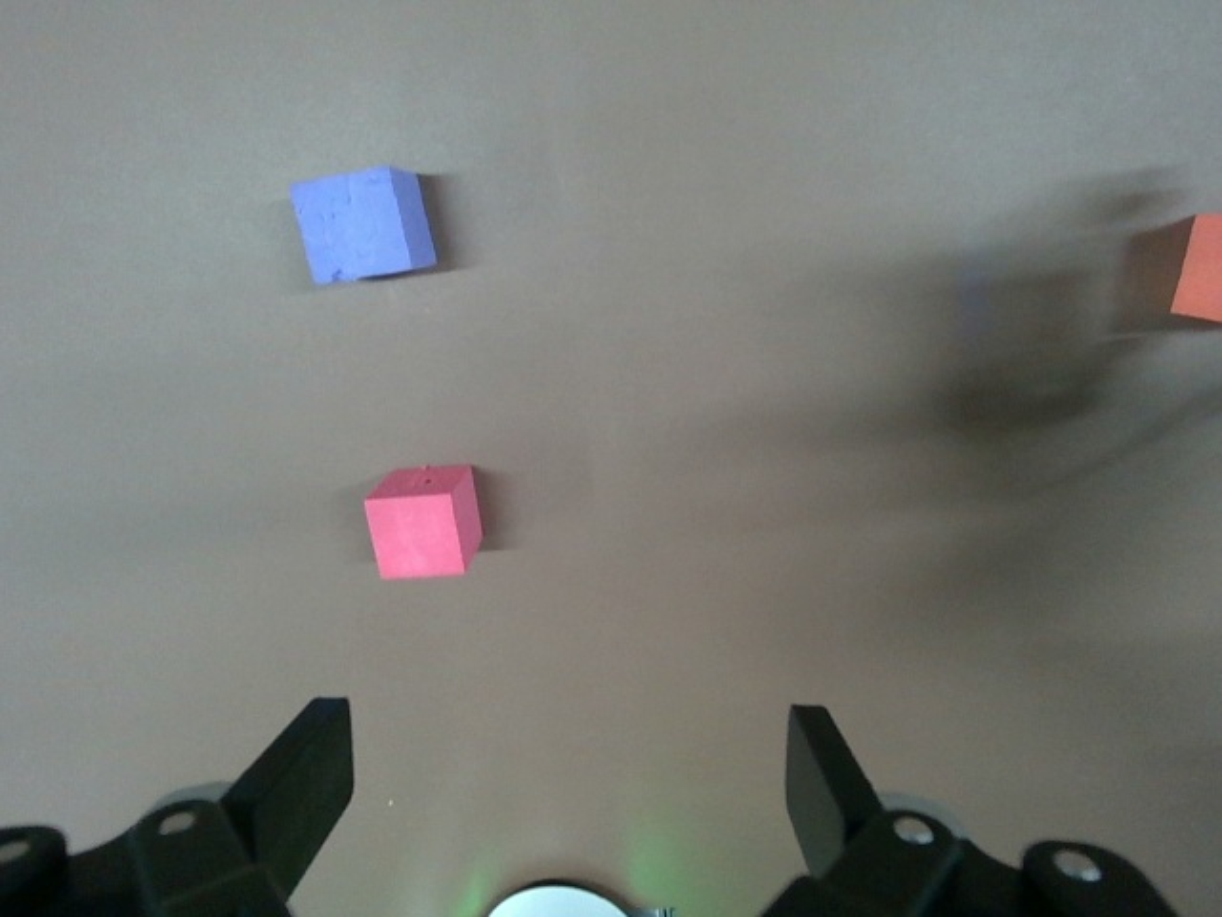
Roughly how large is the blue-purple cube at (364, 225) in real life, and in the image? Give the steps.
True size ≈ 7.8 cm
Opposite edges: (302, 238), (425, 213)
Size in pixels = √((425 - 302)² + (238 - 213)²) = 126 px
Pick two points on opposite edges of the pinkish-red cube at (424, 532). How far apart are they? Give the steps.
True size ≈ 8.1 cm
Opposite edges: (419, 467), (428, 577)
Size in pixels = √((428 - 419)² + (577 - 467)²) = 110 px
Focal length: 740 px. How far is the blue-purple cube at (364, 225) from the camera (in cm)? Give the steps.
Distance = focal length × true size / size in pixels = 740 × 7.8 / 126 = 45.8 cm
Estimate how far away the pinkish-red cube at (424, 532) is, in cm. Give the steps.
Distance = focal length × true size / size in pixels = 740 × 8.1 / 110 = 54.5 cm
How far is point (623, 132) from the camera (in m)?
0.469
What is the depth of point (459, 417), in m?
0.533
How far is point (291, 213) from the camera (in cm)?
49.1
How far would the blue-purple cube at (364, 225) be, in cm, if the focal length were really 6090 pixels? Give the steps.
Distance = focal length × true size / size in pixels = 6090 × 7.8 / 126 = 377.0 cm
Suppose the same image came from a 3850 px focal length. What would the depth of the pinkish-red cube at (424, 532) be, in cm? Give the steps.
Distance = focal length × true size / size in pixels = 3850 × 8.1 / 110 = 283.5 cm
